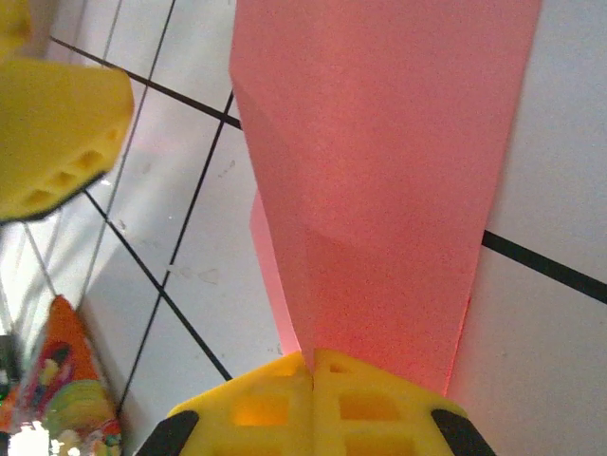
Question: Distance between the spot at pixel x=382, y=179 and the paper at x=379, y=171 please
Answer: 0.003 m

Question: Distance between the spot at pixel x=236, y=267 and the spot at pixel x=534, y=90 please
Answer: 0.126 m

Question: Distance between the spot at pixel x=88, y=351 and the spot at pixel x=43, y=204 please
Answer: 0.146 m

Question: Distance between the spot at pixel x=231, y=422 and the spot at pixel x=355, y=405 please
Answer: 0.023 m

